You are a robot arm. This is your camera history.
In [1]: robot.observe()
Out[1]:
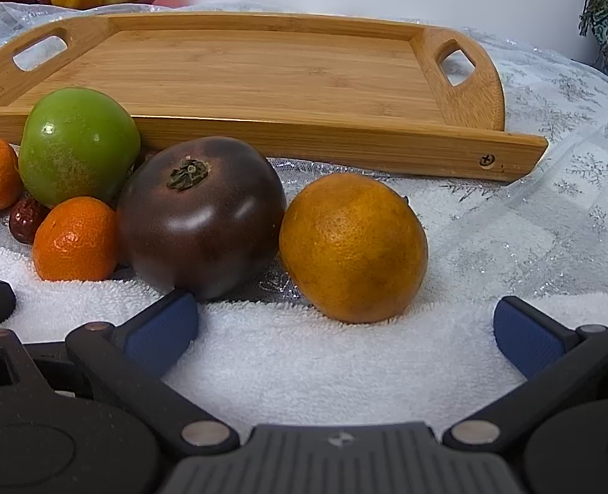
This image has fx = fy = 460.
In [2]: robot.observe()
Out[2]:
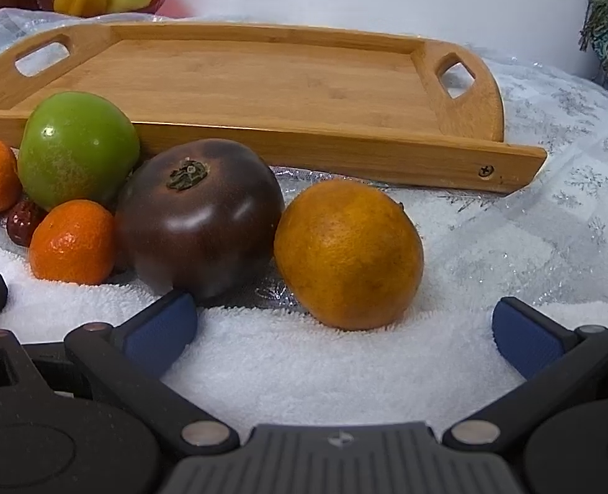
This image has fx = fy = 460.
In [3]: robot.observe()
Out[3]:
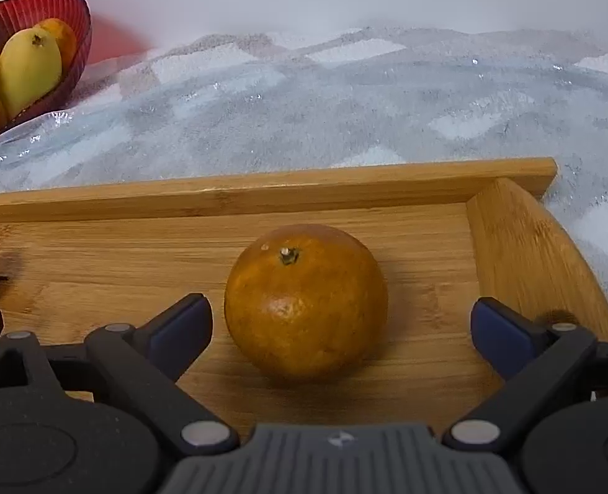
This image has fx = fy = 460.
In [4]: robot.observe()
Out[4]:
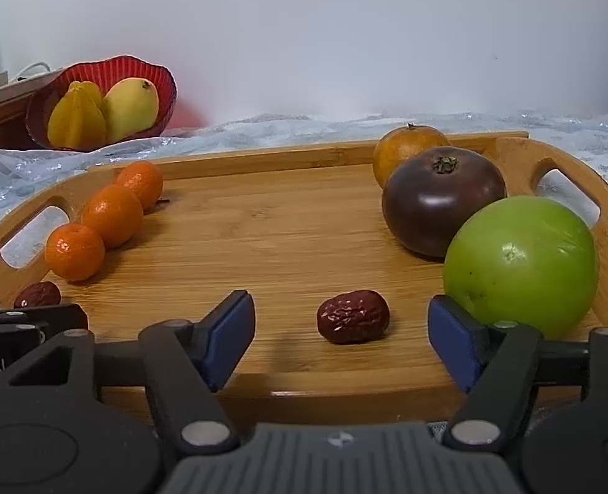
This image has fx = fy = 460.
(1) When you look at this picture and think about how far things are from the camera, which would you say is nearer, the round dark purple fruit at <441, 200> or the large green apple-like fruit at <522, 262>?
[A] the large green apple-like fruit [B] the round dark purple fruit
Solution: A
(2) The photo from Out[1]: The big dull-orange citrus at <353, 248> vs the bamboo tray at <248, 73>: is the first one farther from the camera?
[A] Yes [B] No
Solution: B
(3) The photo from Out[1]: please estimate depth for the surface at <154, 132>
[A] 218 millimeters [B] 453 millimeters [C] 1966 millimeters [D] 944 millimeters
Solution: A
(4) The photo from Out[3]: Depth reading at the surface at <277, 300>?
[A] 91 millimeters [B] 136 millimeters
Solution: B
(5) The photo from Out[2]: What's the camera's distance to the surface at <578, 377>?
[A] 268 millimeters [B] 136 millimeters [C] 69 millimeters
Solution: C
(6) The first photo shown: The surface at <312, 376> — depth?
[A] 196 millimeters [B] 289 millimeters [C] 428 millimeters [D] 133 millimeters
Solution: D
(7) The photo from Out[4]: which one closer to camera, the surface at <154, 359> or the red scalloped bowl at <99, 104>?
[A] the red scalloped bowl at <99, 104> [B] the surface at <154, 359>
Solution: B
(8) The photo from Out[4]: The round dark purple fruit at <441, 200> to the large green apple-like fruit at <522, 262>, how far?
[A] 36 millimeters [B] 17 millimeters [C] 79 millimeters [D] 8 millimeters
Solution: C
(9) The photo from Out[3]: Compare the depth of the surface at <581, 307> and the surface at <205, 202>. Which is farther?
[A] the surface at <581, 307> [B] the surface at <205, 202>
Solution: B
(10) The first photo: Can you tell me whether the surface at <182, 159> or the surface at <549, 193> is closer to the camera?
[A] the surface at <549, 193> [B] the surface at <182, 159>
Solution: B
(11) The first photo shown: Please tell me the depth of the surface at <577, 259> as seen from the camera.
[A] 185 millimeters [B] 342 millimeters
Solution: A
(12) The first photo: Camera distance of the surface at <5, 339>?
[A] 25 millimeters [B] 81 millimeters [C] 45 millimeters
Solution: B
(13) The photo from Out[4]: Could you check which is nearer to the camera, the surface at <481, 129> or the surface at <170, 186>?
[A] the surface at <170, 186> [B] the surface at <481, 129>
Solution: A
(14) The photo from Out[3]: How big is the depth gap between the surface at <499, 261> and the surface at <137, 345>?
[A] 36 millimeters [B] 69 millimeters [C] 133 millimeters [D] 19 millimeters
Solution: B
